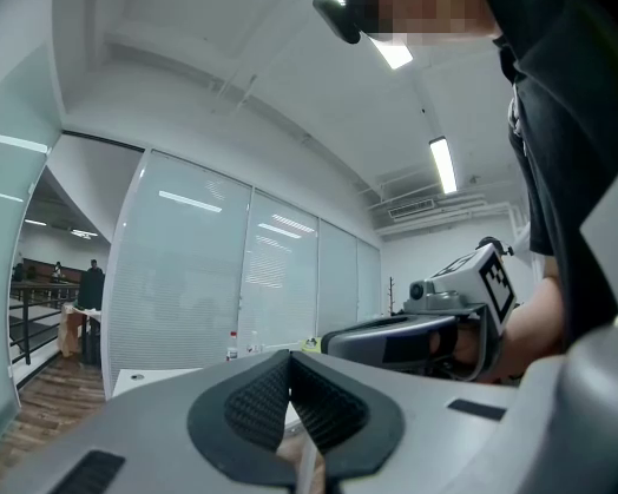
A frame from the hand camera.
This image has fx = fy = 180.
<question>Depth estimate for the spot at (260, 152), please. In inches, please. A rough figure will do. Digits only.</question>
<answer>82</answer>
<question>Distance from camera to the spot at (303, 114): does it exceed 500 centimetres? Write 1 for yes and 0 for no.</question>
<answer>0</answer>
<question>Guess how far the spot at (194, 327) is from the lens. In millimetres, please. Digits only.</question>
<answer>1213</answer>
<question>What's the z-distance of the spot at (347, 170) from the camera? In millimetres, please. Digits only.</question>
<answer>3306</answer>
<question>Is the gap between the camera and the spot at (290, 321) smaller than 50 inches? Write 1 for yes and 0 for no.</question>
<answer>0</answer>
